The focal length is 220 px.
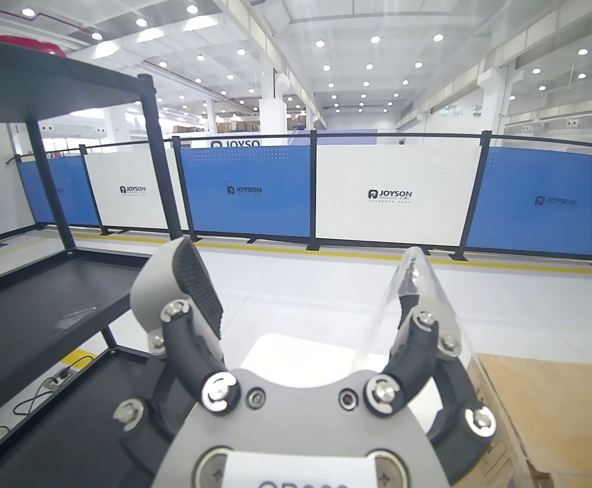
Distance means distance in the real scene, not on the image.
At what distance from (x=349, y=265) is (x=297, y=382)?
173.1 cm

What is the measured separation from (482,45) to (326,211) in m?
6.386

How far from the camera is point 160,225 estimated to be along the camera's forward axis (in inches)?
103.48

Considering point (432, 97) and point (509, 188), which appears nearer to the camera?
point (509, 188)

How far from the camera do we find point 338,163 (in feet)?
6.739

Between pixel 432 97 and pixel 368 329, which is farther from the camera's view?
pixel 432 97

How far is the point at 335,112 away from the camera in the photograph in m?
6.713

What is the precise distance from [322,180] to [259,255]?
97.3cm

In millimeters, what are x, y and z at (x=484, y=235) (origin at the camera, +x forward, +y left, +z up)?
(2046, -1740, 81)

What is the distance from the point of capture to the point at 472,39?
15.424 feet

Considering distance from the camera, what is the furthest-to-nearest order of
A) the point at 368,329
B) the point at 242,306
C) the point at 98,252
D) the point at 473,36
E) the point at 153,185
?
the point at 473,36
the point at 153,185
the point at 242,306
the point at 368,329
the point at 98,252

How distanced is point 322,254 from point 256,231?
2.572 feet

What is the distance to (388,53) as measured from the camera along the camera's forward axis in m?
5.523

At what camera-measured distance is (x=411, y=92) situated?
20.087 ft

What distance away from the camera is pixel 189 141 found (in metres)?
2.263

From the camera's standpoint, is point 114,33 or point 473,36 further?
point 473,36

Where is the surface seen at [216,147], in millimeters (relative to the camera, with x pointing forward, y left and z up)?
(2210, 874, 991)

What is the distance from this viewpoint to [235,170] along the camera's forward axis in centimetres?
225.2

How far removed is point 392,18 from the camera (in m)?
4.279

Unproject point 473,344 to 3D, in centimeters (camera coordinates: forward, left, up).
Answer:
(116.5, -94.0, -55.0)

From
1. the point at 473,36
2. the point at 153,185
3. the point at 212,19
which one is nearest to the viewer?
the point at 153,185

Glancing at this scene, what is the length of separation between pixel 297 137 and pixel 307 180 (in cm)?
39.9

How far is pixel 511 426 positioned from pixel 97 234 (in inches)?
154.23
